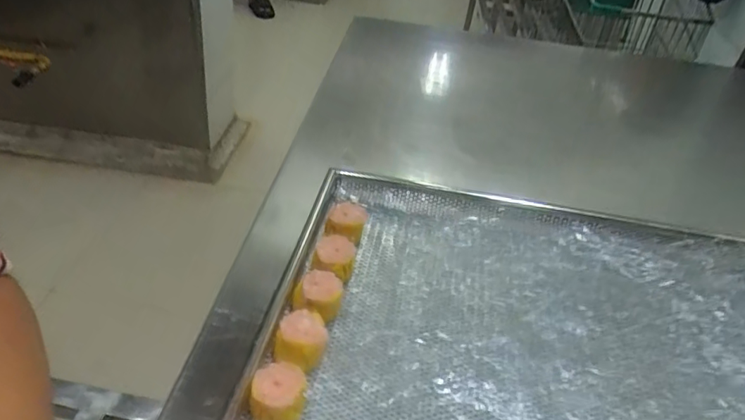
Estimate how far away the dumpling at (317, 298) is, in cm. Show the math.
Edges: (294, 288), (340, 307)
True size ≈ 4.0 cm
Apparent size = √((340 − 294)² + (307 − 288)²) = 50 px
Focal length ≈ 550 px
Distance from the camera = focal length × true size / apparent size = 550 × 4.0 / 50 = 44.0 cm
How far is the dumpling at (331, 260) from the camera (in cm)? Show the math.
Edges: (315, 246), (353, 264)
True size ≈ 3.7 cm
Apparent size = √((353 − 315)² + (264 − 246)²) = 42 px
Distance from the camera = focal length × true size / apparent size = 550 × 3.7 / 42 = 48.5 cm
